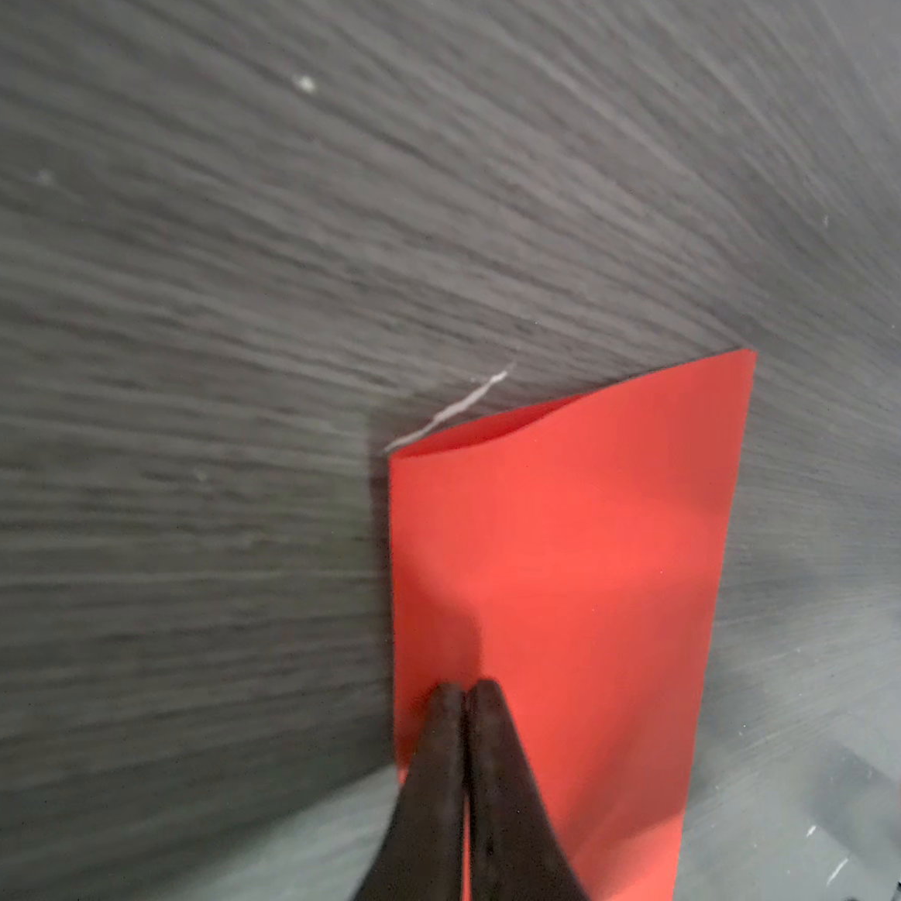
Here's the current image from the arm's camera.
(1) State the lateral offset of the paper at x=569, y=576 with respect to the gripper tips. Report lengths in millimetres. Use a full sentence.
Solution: The arm's lateral step to align the jaws with the paper at x=569, y=576 is 23 mm right.
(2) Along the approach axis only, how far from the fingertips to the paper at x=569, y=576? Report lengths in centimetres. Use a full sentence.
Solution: Ignoring sideways offset, the paper at x=569, y=576 is ahead of the fingertips along the gripper's pointing direction by 2 cm.
